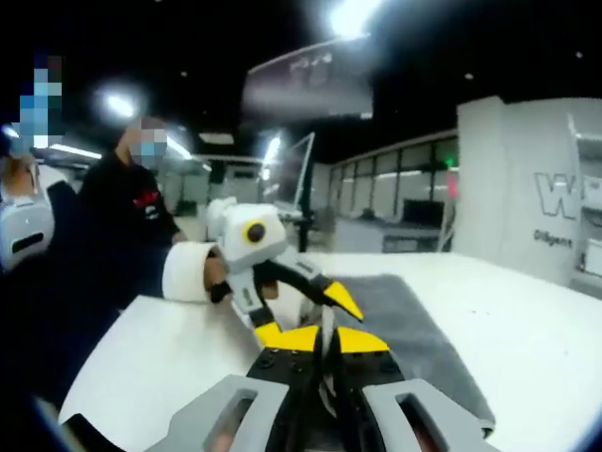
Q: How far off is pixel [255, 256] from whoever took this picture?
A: Approximately 235 millimetres
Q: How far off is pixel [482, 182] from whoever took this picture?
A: Approximately 1765 millimetres
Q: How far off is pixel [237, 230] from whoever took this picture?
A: Approximately 216 millimetres
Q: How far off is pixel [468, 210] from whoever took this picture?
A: Approximately 1959 millimetres
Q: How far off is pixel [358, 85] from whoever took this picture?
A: Approximately 508 millimetres
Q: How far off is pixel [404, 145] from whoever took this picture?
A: Approximately 3974 millimetres
